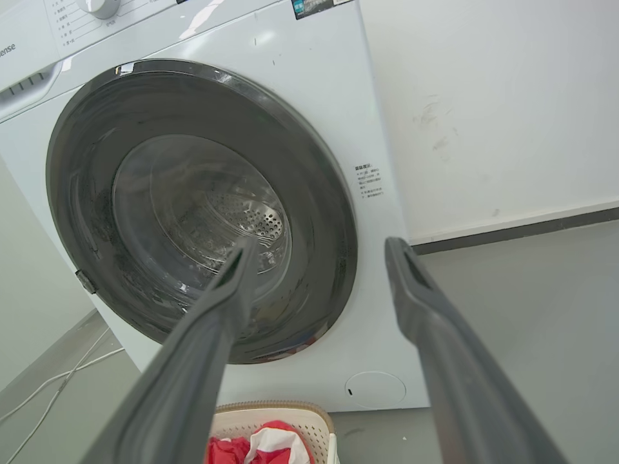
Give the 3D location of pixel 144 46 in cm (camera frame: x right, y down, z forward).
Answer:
(-21.1, -23.7, 40.0)

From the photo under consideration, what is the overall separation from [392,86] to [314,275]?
0.685m

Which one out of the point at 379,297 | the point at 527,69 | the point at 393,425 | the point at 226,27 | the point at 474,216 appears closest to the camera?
the point at 226,27

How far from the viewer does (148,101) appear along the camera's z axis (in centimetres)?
39.2

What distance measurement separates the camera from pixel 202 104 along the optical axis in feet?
1.244

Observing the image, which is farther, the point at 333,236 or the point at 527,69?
the point at 527,69

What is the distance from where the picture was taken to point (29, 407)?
1.015m

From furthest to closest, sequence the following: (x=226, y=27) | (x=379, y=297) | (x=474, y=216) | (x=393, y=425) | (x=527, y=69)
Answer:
(x=474, y=216)
(x=527, y=69)
(x=393, y=425)
(x=379, y=297)
(x=226, y=27)

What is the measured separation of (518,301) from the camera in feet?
2.597

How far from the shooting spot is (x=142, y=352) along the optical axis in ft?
2.168

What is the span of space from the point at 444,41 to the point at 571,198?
0.616m

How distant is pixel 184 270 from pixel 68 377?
901mm

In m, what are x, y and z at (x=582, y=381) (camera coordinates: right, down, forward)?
(0.516, 0.283, 0.570)

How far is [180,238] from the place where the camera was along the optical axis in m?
0.584

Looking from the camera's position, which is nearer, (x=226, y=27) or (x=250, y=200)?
(x=226, y=27)

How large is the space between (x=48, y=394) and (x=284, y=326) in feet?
3.540

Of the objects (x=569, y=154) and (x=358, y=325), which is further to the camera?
(x=569, y=154)

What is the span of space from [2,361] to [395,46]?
1.552 metres

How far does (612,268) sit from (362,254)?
782mm

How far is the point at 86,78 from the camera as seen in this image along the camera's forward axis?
42.9cm

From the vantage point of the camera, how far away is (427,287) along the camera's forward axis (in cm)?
8.5

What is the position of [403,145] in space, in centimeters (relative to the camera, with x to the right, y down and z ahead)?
(28.7, -26.6, 95.9)

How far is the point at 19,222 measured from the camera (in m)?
1.122
